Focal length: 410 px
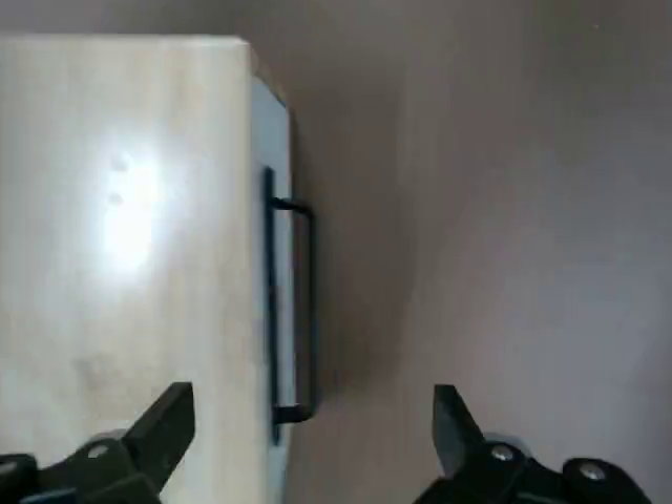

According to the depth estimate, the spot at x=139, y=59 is 0.204 meters from the camera.
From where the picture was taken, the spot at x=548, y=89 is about 0.392 meters away.
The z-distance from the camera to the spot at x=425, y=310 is 0.439 meters.
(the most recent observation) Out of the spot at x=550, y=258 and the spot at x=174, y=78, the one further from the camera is the spot at x=550, y=258.
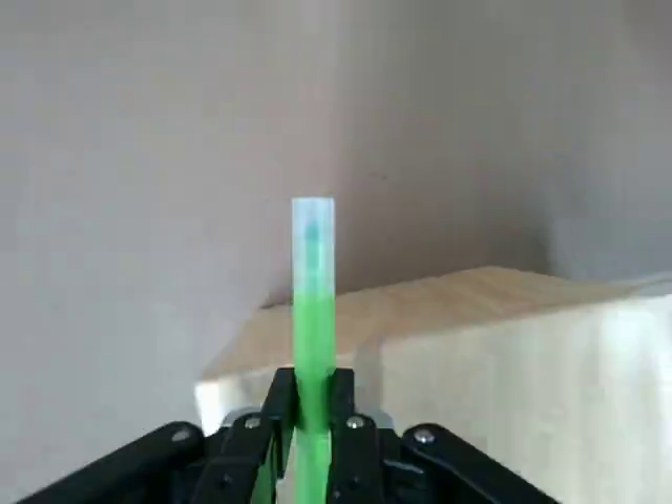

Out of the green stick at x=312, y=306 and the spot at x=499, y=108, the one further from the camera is the spot at x=499, y=108.
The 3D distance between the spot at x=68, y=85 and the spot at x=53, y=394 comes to 0.325 meters.
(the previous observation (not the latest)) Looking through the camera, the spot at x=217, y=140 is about 0.212 meters away.
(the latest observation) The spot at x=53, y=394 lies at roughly 0.432 meters from the camera.
